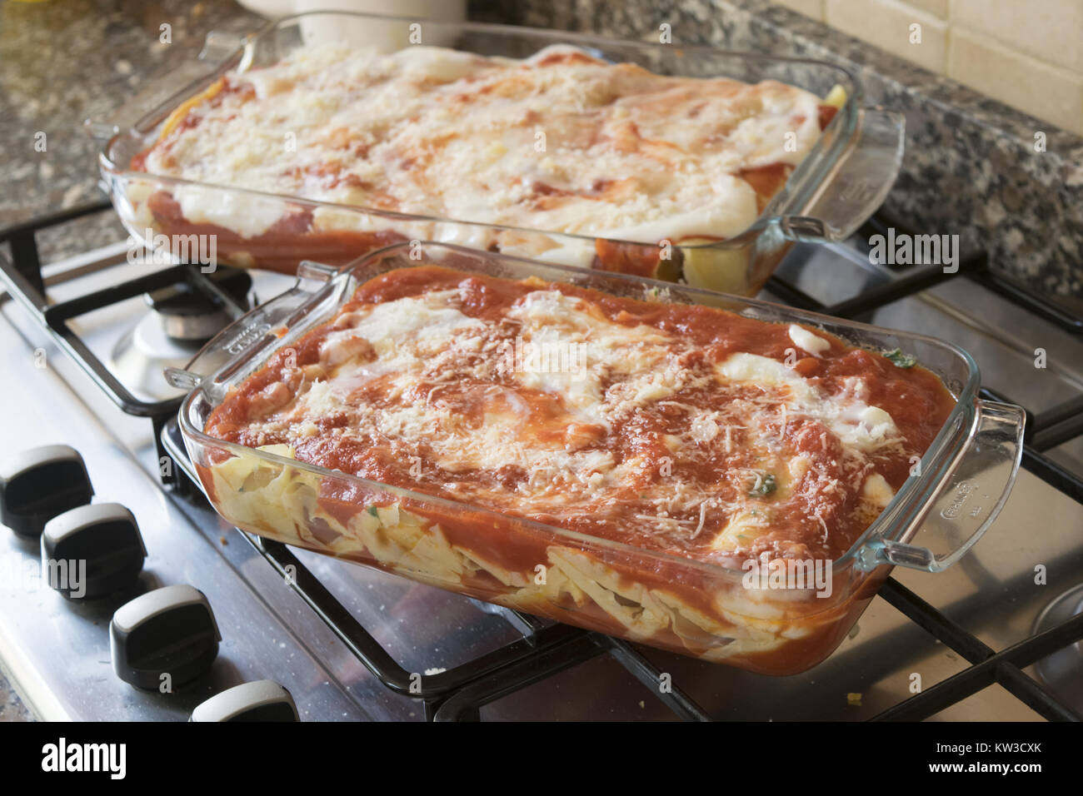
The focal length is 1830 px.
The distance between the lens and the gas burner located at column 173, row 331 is 95.2cm.
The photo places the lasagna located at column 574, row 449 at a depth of 73.5cm.
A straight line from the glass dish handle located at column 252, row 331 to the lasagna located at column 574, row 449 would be 17.7cm long.
